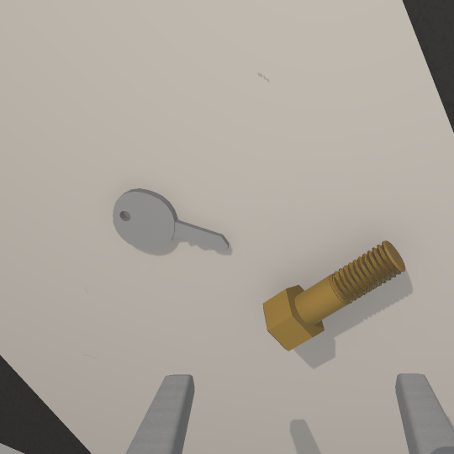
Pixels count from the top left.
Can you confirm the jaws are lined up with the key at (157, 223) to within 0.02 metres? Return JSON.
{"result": false}
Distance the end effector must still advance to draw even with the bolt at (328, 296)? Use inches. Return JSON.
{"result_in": 1.5}
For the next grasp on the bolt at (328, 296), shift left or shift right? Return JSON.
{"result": "right"}
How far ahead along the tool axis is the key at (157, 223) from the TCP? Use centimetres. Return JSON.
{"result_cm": 5.9}
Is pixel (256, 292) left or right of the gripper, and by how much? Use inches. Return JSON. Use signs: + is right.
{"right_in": -0.5}
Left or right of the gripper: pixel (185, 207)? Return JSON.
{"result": "left"}
